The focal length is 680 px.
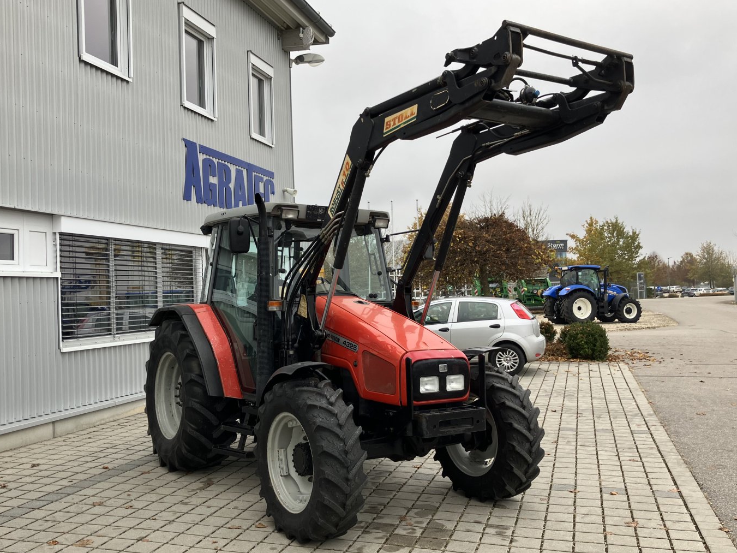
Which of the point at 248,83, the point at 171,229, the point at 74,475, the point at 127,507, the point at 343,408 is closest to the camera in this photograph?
the point at 343,408

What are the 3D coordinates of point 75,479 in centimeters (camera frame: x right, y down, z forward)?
(-270, 187, 614)

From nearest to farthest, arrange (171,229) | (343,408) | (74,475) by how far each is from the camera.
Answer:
(343,408)
(74,475)
(171,229)

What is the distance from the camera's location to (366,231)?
6089mm

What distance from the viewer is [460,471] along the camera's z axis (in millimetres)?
5471

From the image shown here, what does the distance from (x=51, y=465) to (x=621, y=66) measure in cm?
620

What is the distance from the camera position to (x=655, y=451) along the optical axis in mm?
7166

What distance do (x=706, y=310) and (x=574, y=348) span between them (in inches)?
1020

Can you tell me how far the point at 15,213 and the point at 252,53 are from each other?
23.2 ft

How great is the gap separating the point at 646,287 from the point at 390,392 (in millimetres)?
71354

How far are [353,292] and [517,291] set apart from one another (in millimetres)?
30300

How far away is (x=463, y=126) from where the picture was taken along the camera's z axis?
16.9 ft

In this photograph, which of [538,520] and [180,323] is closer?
[538,520]

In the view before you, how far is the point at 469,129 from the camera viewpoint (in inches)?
203

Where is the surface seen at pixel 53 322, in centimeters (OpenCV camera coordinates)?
(-376, 55, 795)

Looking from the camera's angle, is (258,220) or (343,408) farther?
(258,220)

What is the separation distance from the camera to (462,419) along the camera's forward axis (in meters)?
4.77

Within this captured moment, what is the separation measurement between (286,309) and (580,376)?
9189mm

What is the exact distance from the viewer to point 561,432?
8129mm

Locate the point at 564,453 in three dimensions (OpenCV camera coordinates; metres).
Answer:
(2.03, 1.83, 7.08)

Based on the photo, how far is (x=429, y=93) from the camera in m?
4.34

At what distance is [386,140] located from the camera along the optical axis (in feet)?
14.9

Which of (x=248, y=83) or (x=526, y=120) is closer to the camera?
(x=526, y=120)
